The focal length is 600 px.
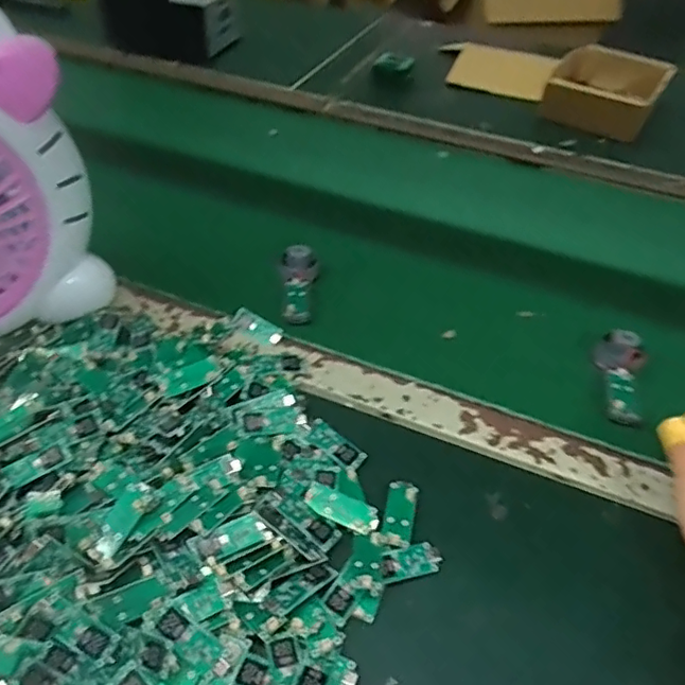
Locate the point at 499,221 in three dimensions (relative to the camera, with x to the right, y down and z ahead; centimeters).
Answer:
(21.3, -16.4, 81.3)

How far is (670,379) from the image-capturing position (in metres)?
0.70

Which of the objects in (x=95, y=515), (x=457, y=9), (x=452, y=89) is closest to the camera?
(x=95, y=515)

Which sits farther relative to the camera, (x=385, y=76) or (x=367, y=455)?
(x=385, y=76)

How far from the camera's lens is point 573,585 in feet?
1.28

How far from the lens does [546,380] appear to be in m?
0.65

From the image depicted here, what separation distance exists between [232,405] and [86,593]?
16.4 centimetres

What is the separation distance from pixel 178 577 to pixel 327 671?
102mm

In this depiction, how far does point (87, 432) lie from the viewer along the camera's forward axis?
1.427ft

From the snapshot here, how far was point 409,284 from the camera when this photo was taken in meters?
0.61

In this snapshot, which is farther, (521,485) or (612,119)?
(612,119)

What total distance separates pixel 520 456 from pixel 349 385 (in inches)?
5.70

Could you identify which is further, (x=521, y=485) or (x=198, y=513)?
(x=521, y=485)

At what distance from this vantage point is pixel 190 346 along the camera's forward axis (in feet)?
1.62

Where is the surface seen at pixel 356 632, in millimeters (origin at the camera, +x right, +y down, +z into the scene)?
(9, 176, 365)

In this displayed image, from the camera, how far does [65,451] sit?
428 millimetres

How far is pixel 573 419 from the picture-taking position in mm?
658

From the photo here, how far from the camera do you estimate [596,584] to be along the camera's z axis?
0.39 m

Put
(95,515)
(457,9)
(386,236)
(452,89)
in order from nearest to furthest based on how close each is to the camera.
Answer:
(95,515) < (386,236) < (452,89) < (457,9)

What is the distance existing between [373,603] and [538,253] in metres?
0.46

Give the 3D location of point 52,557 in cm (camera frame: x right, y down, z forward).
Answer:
(-17.3, 12.8, 36.0)

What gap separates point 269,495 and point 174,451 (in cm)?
7.3

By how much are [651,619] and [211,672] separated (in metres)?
0.27
